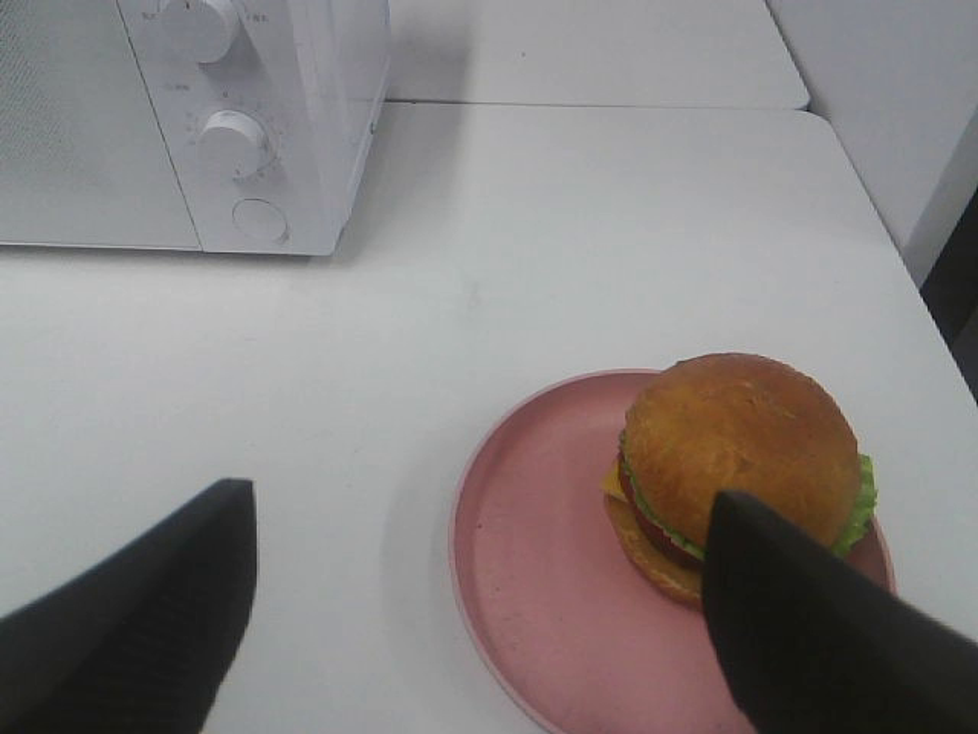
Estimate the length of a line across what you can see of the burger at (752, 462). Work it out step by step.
Physical span: about 11.5 cm
Opposite edges: (608, 514), (850, 428)
Span in the image = sqrt((850 - 608)^2 + (514 - 428)^2) = 257 px
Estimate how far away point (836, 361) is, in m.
0.469
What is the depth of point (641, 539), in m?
0.357
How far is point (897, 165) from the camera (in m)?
0.554
